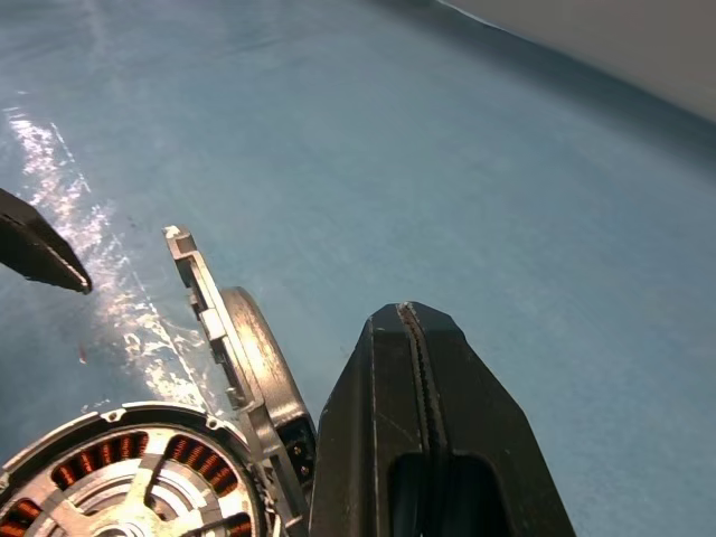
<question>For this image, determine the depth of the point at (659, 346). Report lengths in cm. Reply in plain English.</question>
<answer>From where the picture was taken, the point at (659, 346) is about 24.4 centimetres away.</answer>
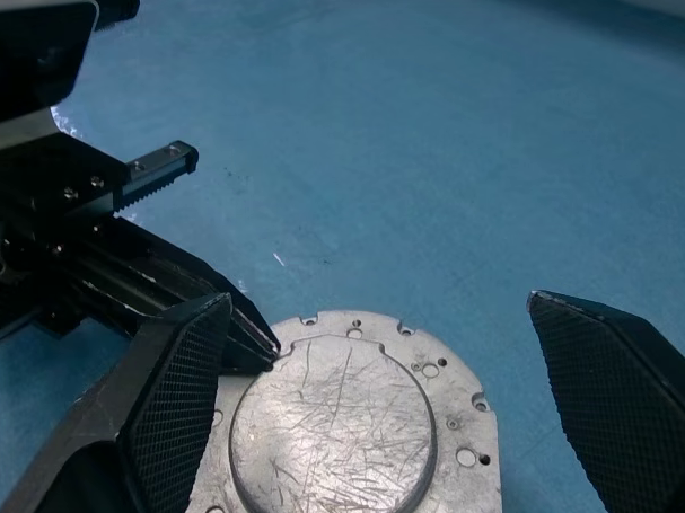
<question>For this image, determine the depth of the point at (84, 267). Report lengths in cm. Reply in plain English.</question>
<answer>From where the picture was taken, the point at (84, 267) is about 13.4 centimetres away.</answer>
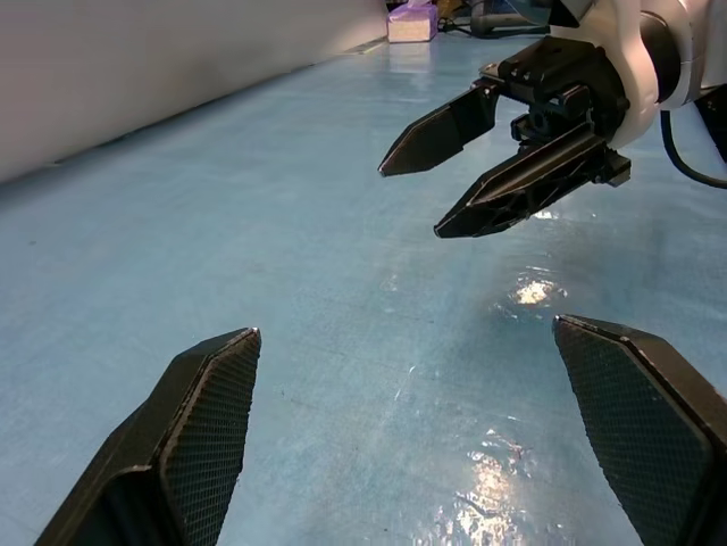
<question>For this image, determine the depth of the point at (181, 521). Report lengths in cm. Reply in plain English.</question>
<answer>From where the picture was taken, the point at (181, 521) is about 6.5 centimetres away.</answer>
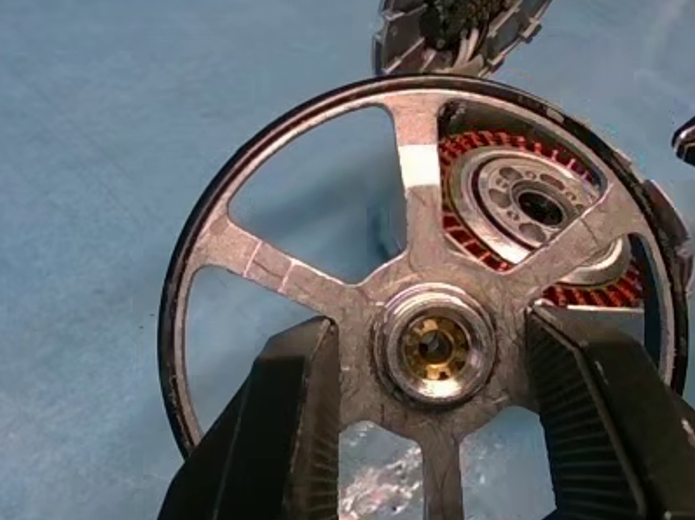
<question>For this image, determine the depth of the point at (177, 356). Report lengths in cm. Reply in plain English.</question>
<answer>From where the picture was taken, the point at (177, 356) is about 10.9 centimetres away.</answer>
